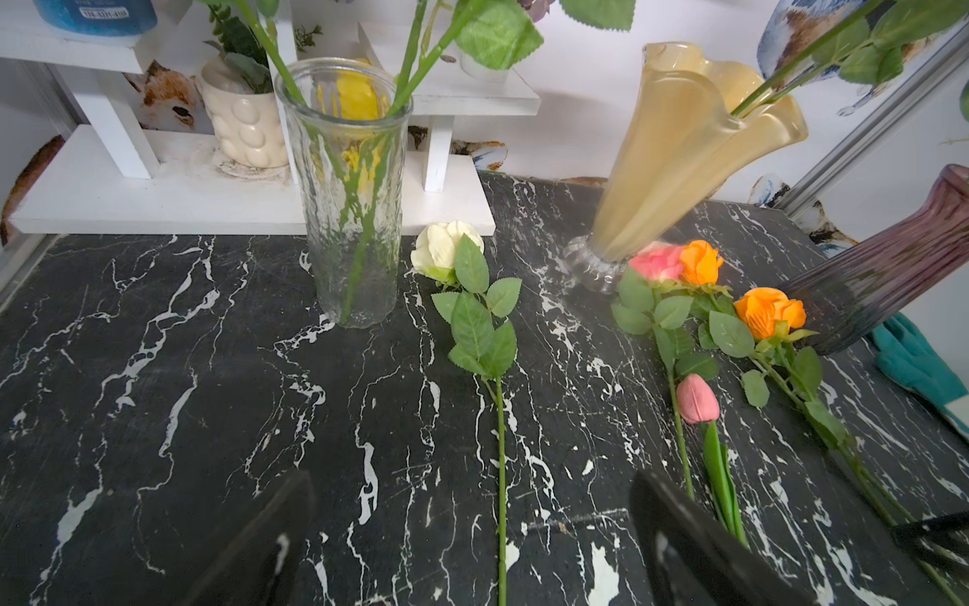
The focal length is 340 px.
The pink tulip @ (x=694, y=394) lies roughly 330 millimetres from the fingertips.
The sideways correction needed to align the end effector with the pink rose @ (x=657, y=263) is 233 millimetres to the right.
With the gripper as reference, the white rose @ (x=432, y=257) sits to the left.
The range from the camera to the white rose @ (x=432, y=257) is 367 millimetres.
Along the gripper's pointing direction, the pink rose @ (x=657, y=263) lies ahead of the fingertips by 337 millimetres.
